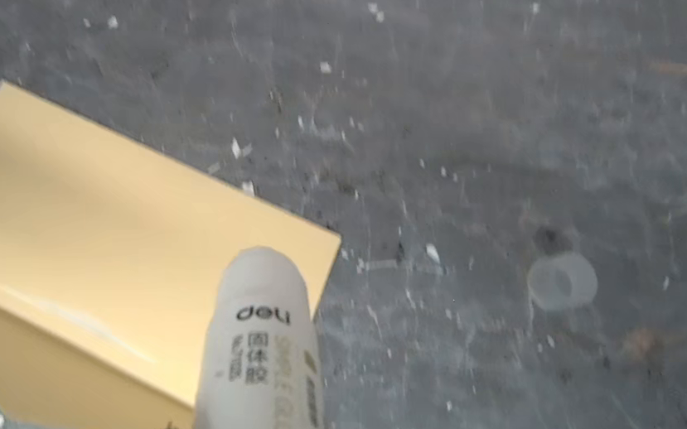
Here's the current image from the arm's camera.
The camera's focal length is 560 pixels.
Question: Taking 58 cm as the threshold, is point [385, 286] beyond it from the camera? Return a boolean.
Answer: False

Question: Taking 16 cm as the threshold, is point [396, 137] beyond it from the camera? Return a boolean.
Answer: True

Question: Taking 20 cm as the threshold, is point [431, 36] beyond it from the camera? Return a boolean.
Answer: True

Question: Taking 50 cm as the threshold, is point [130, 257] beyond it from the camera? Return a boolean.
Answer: False

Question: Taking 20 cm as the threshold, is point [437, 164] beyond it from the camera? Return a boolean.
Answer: True

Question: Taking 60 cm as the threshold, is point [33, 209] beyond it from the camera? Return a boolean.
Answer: False

